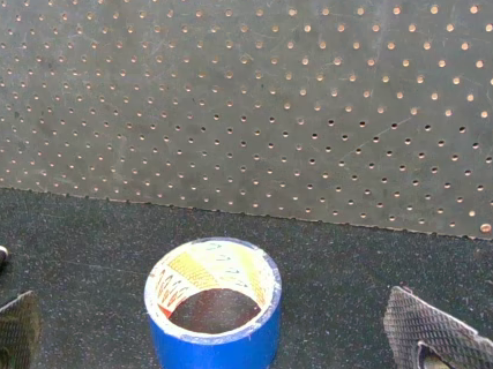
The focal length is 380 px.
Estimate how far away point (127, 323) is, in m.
0.283
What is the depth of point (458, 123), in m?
0.302
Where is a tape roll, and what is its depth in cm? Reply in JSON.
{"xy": [216, 262], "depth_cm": 29.0}
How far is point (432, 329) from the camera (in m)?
0.079
